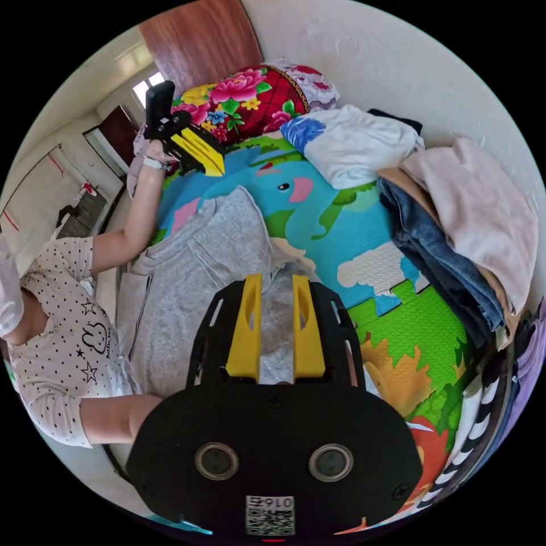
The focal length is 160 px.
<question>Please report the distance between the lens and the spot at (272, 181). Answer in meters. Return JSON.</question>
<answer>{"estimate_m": 0.363}</answer>
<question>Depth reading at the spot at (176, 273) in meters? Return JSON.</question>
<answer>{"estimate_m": 0.299}</answer>
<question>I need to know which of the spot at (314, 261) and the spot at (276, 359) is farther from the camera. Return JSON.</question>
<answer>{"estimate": "spot at (314, 261)"}</answer>
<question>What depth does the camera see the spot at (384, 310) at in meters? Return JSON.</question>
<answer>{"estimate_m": 0.200}</answer>
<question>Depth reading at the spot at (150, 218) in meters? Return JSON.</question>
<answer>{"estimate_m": 0.341}</answer>
